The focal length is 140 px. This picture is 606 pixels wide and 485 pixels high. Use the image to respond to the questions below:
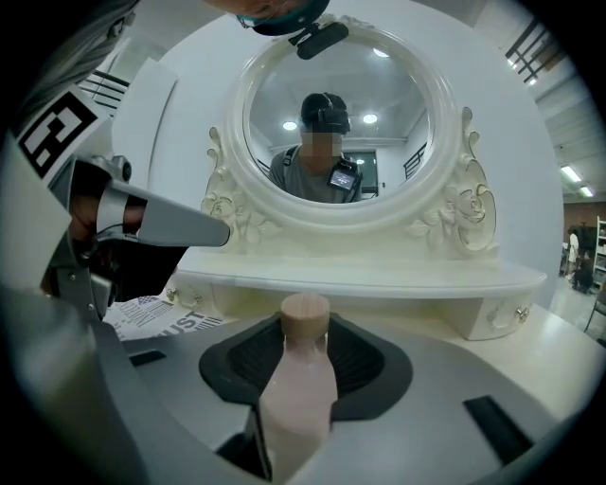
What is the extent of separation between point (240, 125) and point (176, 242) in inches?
13.73

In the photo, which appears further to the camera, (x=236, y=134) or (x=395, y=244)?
(x=236, y=134)

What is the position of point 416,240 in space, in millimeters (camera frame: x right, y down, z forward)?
(190, -3, 209)

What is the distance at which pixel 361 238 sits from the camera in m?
0.229

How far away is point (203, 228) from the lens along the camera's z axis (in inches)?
3.92

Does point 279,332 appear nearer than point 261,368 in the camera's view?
No

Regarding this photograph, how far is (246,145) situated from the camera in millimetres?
280

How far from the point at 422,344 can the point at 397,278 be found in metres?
0.111

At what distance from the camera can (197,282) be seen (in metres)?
0.182

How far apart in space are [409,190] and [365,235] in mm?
104

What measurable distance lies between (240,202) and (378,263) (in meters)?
0.289

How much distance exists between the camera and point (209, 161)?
29.9 centimetres

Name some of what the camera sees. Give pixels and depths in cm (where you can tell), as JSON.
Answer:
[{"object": "newspaper", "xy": [152, 318]}, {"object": "ornate white mirror", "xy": [340, 132]}, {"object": "raised shelf", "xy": [379, 279], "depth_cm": 14.7}, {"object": "small container", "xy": [297, 392]}]

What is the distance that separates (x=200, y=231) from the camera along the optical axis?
3.85 inches

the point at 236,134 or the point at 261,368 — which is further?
the point at 236,134

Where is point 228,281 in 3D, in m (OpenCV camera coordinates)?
(-0.096, 0.050, 0.164)

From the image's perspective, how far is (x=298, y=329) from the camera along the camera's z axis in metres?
0.088

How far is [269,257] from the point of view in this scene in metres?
0.277
